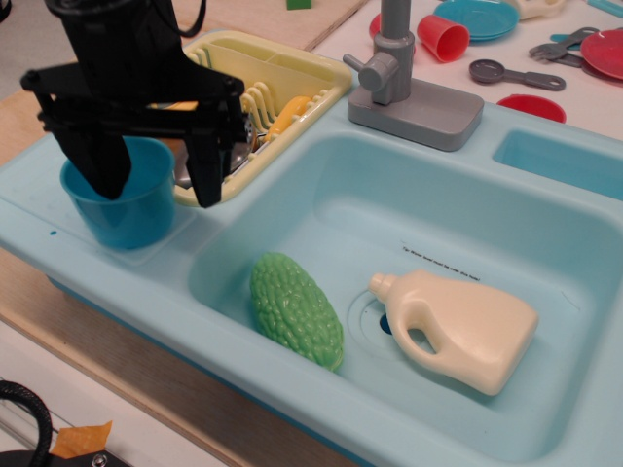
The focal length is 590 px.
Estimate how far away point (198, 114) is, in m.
0.261
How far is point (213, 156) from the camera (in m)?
0.267
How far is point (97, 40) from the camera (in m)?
0.232
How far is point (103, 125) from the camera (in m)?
0.276
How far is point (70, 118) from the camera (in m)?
0.269
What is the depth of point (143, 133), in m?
0.276
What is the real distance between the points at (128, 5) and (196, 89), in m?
0.045
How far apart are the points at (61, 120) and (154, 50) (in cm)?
5.7
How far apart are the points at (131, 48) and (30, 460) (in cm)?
18.6
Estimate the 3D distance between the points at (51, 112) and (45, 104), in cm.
0.5
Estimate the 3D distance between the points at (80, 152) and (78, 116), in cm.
1.7
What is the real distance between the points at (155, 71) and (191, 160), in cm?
4.2
